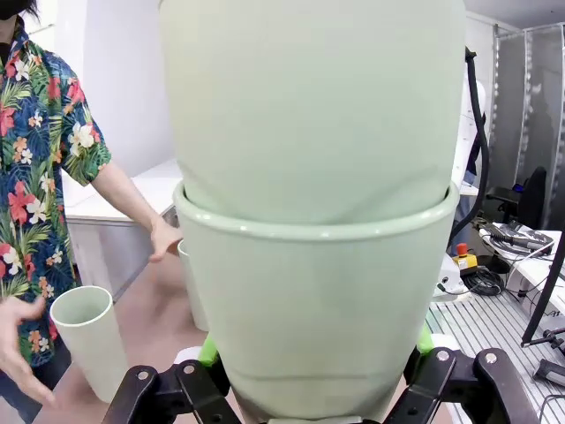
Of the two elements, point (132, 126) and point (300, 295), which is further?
point (132, 126)

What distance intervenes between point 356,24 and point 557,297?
0.995 meters

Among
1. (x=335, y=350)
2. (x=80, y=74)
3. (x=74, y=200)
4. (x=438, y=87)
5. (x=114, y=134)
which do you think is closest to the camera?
(x=438, y=87)

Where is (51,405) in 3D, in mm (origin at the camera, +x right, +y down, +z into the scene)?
(-342, 273, 317)

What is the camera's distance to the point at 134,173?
7.546 feet

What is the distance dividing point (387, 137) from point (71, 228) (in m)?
2.241

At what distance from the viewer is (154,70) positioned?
2.456 metres

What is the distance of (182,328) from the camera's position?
541 mm

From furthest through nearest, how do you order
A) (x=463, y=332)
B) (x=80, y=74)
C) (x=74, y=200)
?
(x=80, y=74)
(x=74, y=200)
(x=463, y=332)

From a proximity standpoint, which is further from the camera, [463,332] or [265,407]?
[463,332]

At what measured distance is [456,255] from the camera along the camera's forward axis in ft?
3.363

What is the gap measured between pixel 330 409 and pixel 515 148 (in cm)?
426.6

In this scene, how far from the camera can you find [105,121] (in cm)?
182.9

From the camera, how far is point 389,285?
0.065m

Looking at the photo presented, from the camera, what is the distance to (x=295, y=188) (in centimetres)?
5.8

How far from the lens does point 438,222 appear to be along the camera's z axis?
2.49 inches

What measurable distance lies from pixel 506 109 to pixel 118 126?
429.7 centimetres

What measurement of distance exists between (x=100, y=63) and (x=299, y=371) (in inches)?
88.58

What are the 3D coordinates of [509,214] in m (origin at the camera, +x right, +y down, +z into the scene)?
(2.242, -0.048, 2.651)

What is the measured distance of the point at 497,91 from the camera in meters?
3.423

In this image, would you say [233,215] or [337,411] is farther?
[337,411]

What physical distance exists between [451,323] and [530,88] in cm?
354.3

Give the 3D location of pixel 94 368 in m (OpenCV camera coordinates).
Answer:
(-0.243, 0.190, 0.323)
